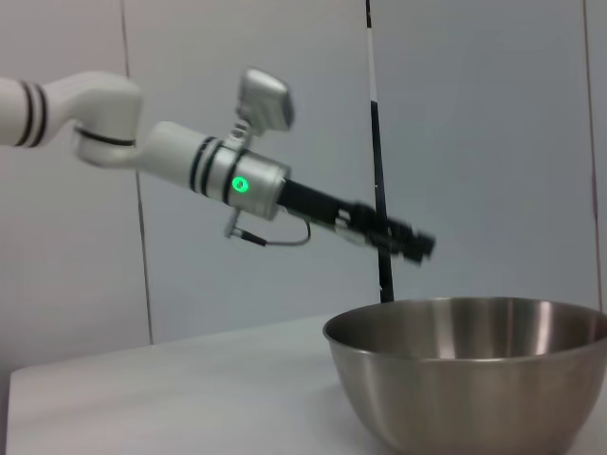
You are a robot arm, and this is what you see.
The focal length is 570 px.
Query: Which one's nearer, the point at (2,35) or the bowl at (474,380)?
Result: bowl at (474,380)
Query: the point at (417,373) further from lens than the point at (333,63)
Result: no
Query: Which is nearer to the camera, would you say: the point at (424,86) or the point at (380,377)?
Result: point at (380,377)
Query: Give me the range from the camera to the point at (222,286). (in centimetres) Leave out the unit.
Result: 88.6
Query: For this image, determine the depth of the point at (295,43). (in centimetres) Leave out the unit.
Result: 92.3
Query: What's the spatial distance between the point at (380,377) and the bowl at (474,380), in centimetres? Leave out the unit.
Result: 6.2
